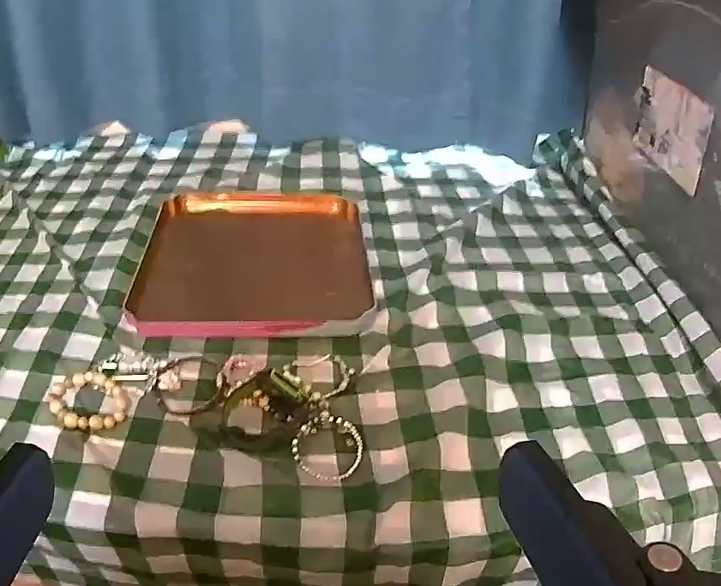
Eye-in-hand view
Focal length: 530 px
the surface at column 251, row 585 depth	0.375 m
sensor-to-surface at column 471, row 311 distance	0.543 m
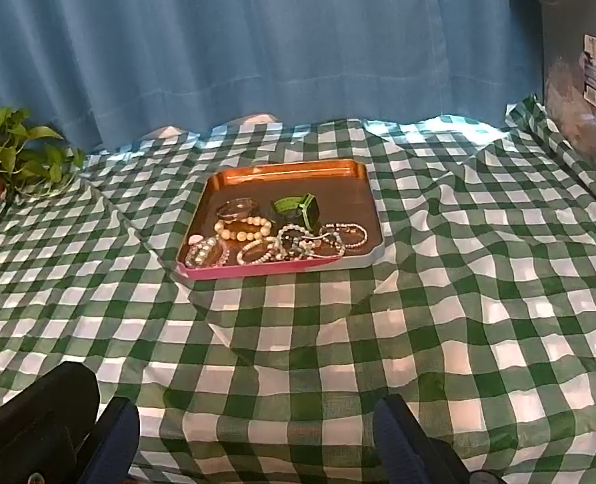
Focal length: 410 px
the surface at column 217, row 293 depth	0.447 m
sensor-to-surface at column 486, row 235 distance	0.470 m
